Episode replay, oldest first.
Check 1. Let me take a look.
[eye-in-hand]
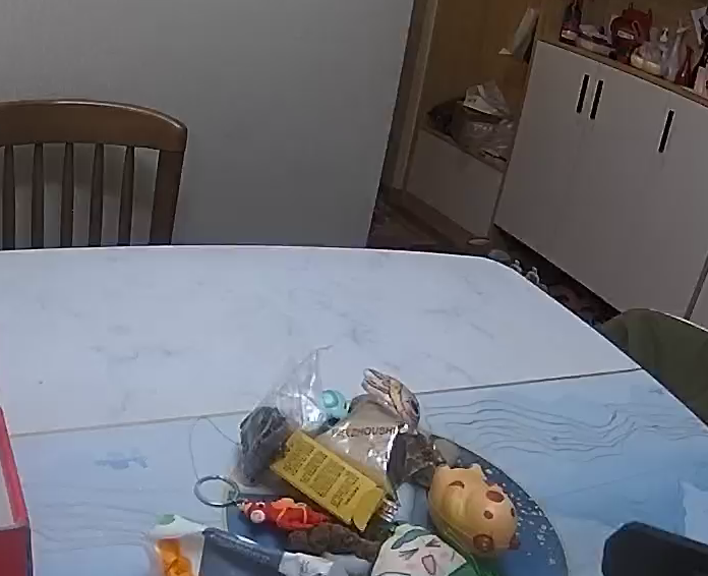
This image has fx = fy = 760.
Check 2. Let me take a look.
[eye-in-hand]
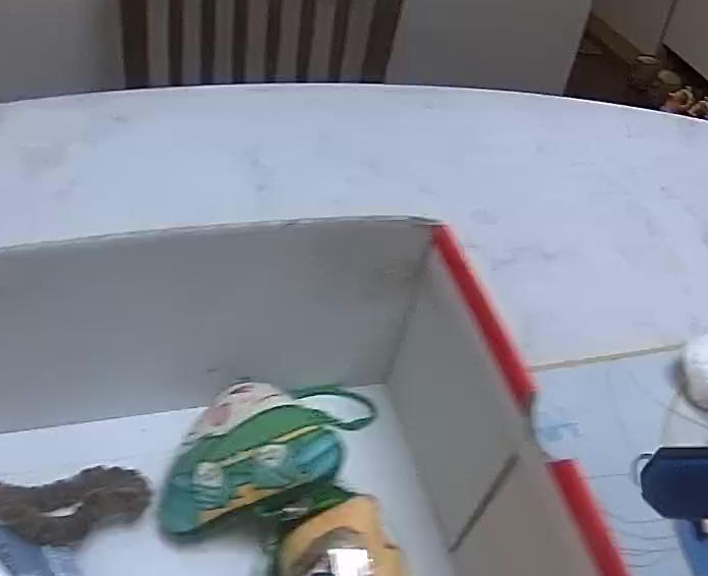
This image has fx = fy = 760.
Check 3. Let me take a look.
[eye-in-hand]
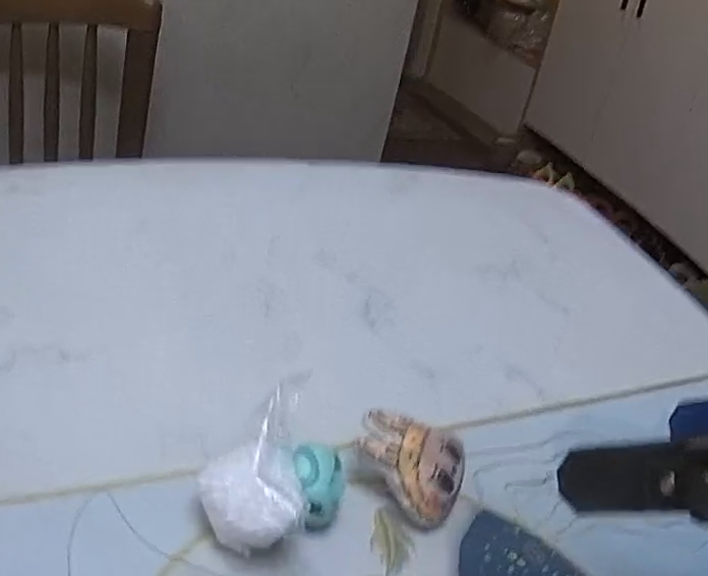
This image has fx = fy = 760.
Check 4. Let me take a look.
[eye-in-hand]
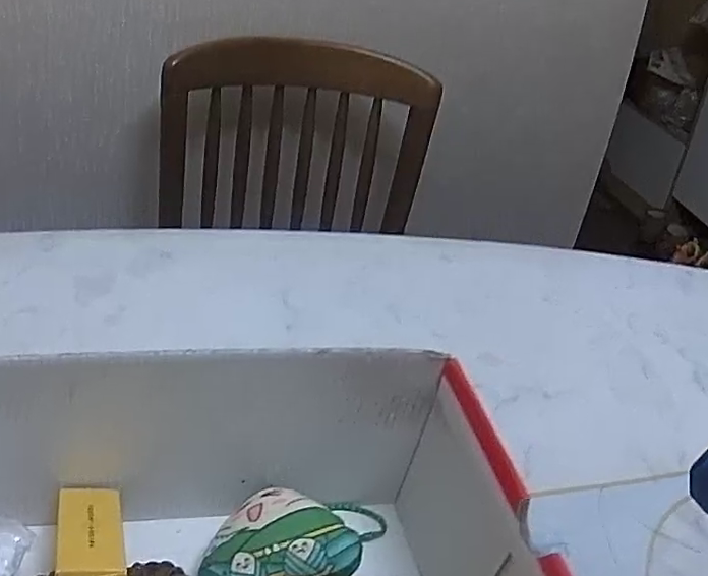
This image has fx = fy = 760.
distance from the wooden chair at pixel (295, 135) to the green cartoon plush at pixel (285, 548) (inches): 39.1
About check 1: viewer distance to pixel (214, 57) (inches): 55.4
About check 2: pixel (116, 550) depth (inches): 11.6
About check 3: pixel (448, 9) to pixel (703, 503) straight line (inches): 122.5
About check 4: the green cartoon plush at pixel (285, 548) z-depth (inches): 12.6
